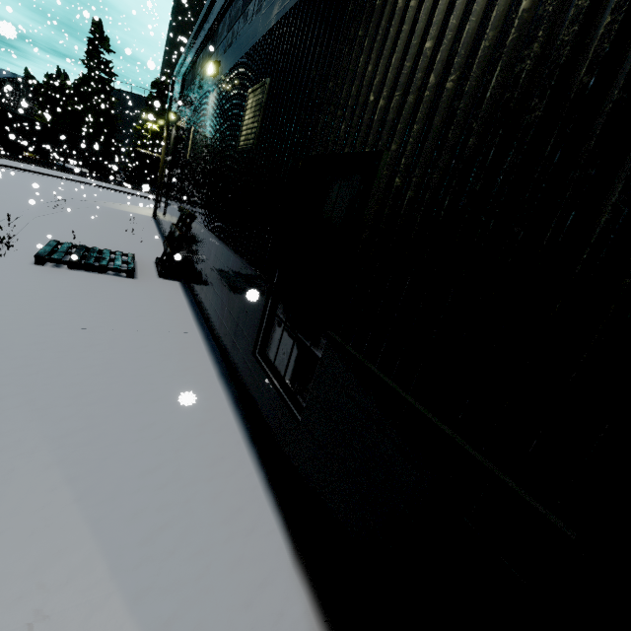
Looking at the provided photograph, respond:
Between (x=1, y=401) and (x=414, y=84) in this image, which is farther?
(x=1, y=401)

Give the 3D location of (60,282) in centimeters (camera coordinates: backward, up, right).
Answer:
(-649, 68, -524)

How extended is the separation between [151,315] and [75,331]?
4.84ft

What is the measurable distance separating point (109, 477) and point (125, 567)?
2.74 feet

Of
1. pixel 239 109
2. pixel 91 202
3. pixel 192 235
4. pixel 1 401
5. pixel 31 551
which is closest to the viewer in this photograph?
pixel 31 551

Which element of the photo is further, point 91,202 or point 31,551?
point 91,202

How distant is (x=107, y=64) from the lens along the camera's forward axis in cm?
4388

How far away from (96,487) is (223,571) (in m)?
1.30

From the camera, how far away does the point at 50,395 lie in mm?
3500

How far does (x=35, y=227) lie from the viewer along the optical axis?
392 inches

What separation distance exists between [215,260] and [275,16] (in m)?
4.06

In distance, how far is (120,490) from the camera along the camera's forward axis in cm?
271

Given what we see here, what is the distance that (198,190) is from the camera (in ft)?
28.5

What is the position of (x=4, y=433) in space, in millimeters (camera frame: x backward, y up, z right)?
(-2908, -1086, -2867)

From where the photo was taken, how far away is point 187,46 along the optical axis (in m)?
13.0

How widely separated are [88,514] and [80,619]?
2.40 feet

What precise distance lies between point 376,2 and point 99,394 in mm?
4862

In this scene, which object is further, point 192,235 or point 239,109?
point 192,235

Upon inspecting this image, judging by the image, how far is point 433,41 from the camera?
213 cm

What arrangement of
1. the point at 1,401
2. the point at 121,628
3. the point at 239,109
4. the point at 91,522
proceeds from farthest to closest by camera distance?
the point at 239,109, the point at 1,401, the point at 91,522, the point at 121,628

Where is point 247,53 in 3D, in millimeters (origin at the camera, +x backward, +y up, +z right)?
(-5879, 4878, -1258)

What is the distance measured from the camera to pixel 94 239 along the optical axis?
10656 mm

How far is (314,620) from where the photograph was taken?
2.23 meters
